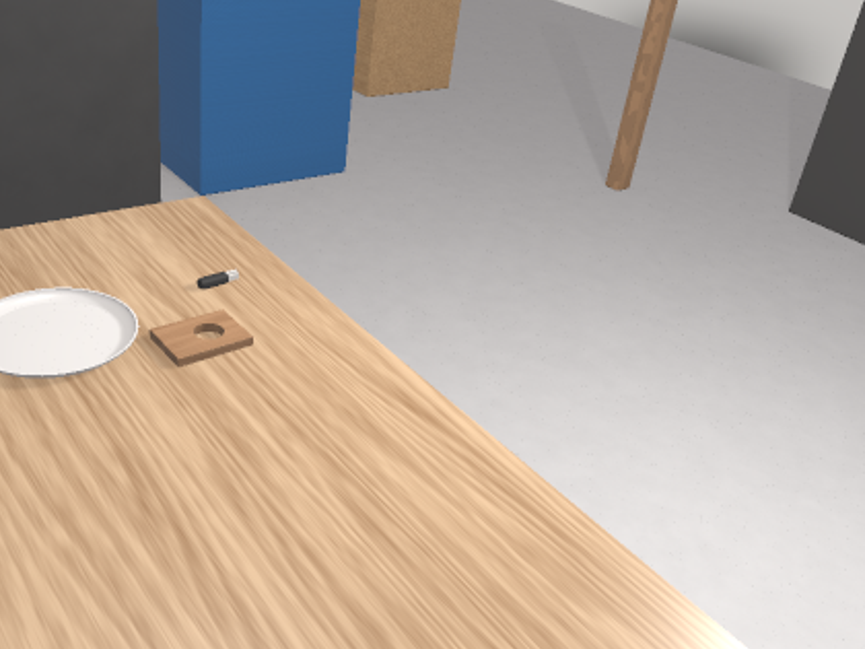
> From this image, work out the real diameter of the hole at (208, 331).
Roughly 3.2 cm
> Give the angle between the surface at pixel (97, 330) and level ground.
Roughly 0 degrees
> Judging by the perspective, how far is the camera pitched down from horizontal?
Roughly 31 degrees
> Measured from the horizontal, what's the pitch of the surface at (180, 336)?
Roughly 0 degrees
